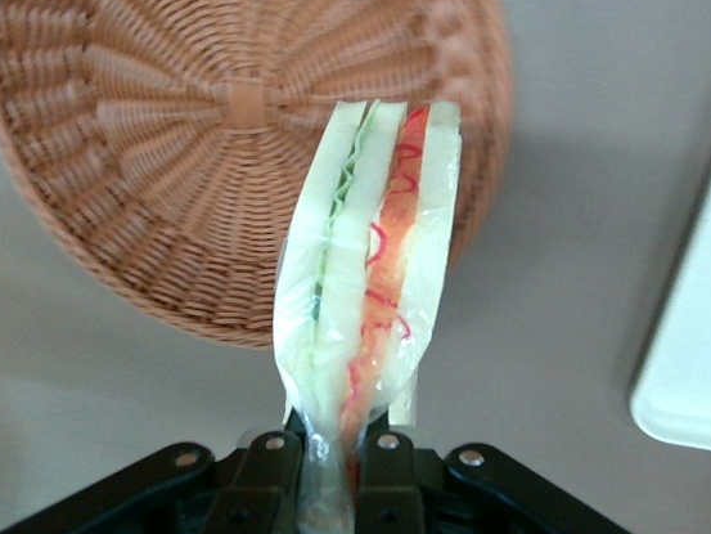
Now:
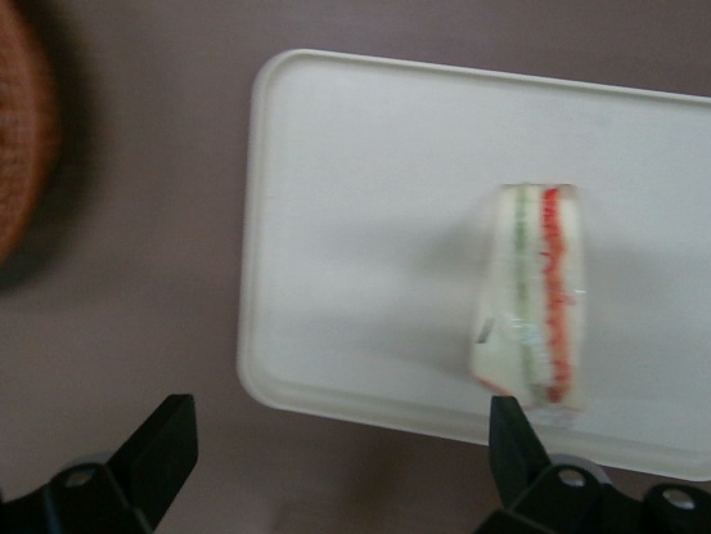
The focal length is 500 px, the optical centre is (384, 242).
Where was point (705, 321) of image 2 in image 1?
out of view
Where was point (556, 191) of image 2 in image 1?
out of view
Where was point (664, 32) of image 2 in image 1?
out of view
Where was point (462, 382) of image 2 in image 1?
out of view
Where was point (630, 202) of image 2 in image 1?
out of view
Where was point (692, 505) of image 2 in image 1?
on the gripper
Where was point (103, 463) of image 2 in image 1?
on the gripper
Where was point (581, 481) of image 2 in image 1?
on the gripper
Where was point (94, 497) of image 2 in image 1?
on the gripper
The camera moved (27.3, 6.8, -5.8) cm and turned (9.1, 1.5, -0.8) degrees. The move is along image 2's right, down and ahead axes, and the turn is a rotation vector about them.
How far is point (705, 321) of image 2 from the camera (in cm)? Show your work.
Match in image 1: out of view, so can't triangulate
Estimated depth ≈ 34.2 cm
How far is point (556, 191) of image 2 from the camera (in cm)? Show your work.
Match in image 1: out of view, so can't triangulate
Estimated depth ≈ 32.9 cm
